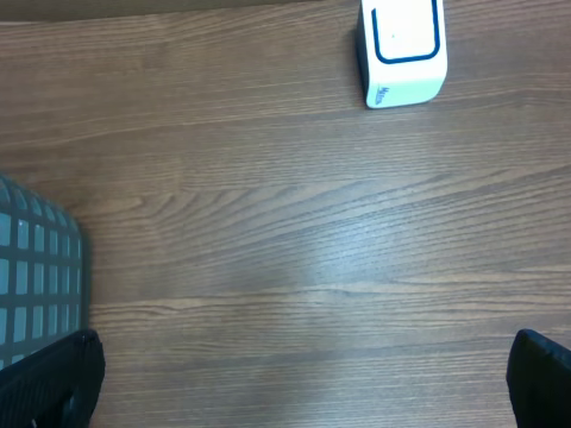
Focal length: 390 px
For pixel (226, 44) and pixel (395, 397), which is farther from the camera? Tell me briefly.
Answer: Out of pixel (226, 44) and pixel (395, 397), the one further from the camera is pixel (226, 44).
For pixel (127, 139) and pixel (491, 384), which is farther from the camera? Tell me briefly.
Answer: Out of pixel (127, 139) and pixel (491, 384), the one further from the camera is pixel (127, 139).
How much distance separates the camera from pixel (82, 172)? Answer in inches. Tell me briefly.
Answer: Pixel (82, 172) lies at roughly 19.2 inches from the camera.
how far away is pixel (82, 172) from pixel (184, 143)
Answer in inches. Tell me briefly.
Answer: In the real scene, pixel (184, 143) and pixel (82, 172) are separated by 5.2 inches, point to point.
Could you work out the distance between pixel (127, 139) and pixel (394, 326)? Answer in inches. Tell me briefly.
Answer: The direct distance between pixel (127, 139) and pixel (394, 326) works out to 15.5 inches.
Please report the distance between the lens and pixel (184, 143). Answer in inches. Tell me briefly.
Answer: Pixel (184, 143) has a depth from the camera of 19.2 inches.
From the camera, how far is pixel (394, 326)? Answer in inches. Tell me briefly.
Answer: From the viewpoint of this photo, pixel (394, 326) is 17.0 inches away.
